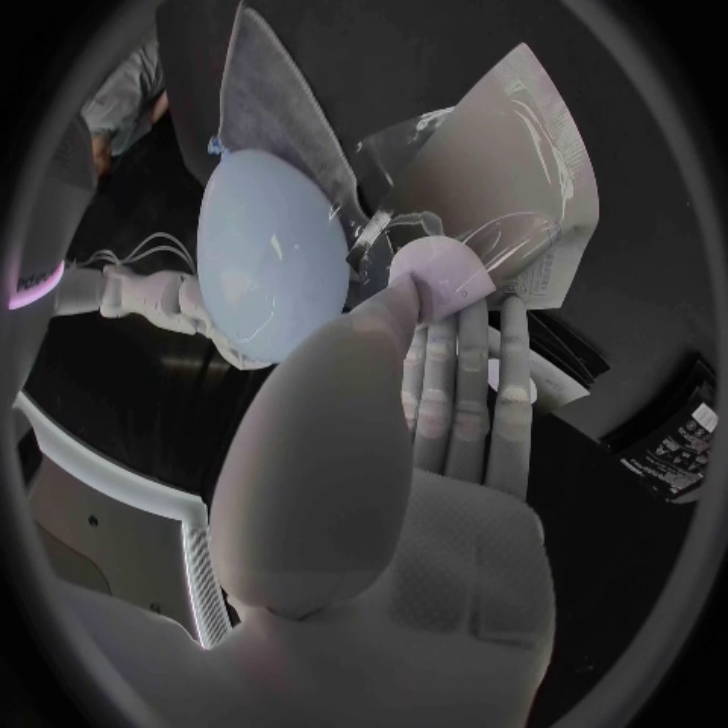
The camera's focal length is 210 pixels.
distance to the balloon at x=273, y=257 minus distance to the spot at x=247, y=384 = -121.2 cm
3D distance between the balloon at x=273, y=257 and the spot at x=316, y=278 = 4.3 cm
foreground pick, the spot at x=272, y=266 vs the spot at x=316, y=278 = The spot at x=272, y=266
